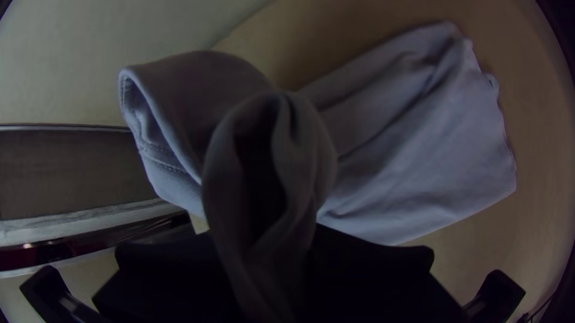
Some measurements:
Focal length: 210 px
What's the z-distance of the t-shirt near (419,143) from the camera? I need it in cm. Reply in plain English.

18.5 cm from the camera.

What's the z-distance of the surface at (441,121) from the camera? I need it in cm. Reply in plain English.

17.0 cm from the camera.

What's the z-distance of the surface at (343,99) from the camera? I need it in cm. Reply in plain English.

23.5 cm from the camera.

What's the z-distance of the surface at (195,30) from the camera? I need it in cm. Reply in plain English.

29.4 cm from the camera.

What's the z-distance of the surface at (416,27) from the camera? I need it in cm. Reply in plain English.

18.0 cm from the camera.

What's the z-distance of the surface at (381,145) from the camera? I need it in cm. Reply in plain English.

21.1 cm from the camera.

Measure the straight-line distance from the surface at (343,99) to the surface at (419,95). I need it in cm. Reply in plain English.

Just about 9.7 cm.

